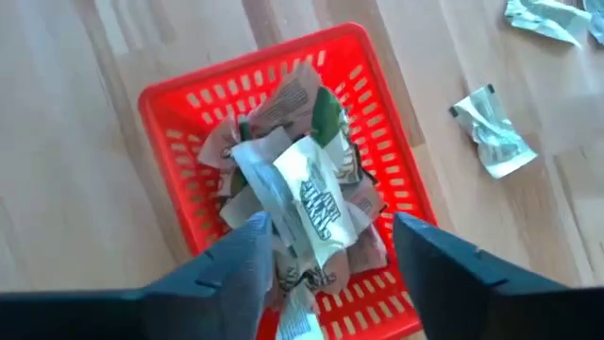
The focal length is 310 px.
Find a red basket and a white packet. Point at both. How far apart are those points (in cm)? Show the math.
Red basket: at (185, 104), depth: about 15.5 cm
White packet: at (305, 165), depth: about 15.0 cm
Difference in the image plane: about 6.8 cm
Depth difference = 15.5 - 15.0 = 0.5 cm
Straight-line distance = sqrt(difference in the image plane^2 + depth difference^2) = sqrt(6.8^2 + 0.5^2) = 6.8 cm
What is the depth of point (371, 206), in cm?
17.7
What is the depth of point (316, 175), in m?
0.152
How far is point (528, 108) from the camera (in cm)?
22.1
